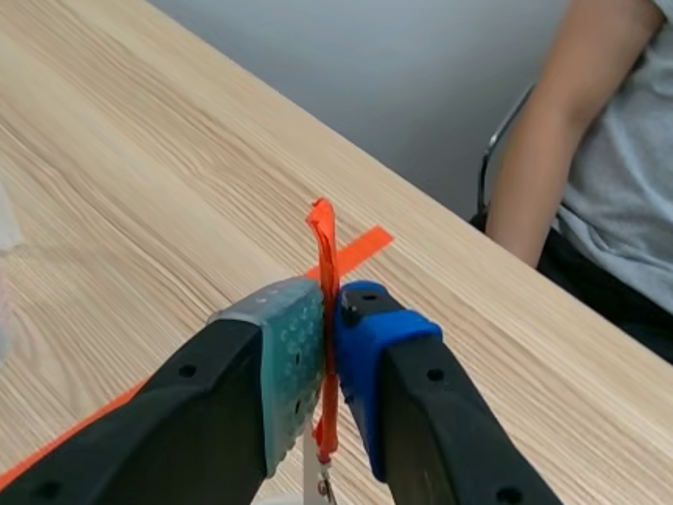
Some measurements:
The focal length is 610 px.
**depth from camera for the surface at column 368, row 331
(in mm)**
103mm

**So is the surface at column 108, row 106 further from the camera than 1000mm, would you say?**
no

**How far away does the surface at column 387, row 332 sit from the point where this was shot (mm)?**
101mm

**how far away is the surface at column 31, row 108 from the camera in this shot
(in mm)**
559mm

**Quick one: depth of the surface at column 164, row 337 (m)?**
0.411m

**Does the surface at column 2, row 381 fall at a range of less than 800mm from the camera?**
yes

